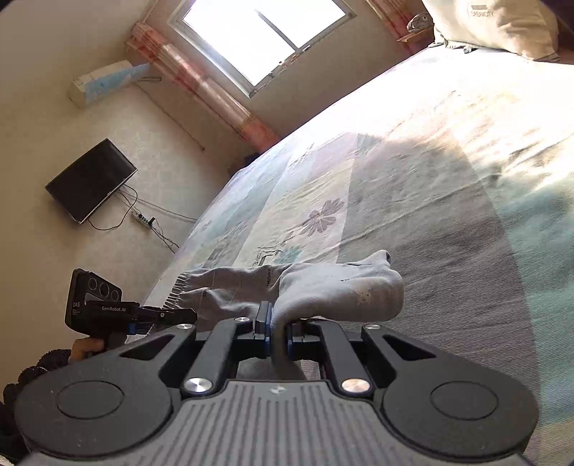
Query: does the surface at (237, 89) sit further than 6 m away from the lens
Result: no
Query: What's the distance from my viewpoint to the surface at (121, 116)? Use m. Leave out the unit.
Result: 2.08
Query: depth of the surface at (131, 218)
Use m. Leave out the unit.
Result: 1.94
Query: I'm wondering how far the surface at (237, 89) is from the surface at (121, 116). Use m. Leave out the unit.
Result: 1.23
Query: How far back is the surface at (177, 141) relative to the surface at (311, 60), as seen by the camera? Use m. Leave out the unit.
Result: 0.48
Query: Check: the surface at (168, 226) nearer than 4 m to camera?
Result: yes
